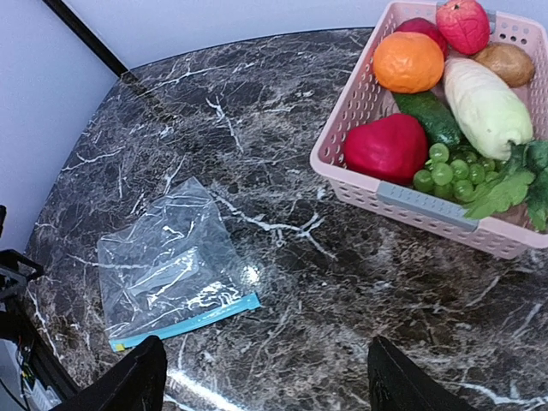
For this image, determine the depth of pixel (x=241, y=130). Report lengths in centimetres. Looks like 41.4 cm.
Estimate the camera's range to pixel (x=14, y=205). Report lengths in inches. 22.6 in.
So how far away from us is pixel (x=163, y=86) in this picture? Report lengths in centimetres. Maybe 58.9 cm.
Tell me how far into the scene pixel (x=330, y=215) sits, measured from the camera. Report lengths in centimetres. I'd say 30.3 cm.
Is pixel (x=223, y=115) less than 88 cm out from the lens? Yes.
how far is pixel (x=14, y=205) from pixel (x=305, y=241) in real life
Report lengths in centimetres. My estimate is 75.4 cm.
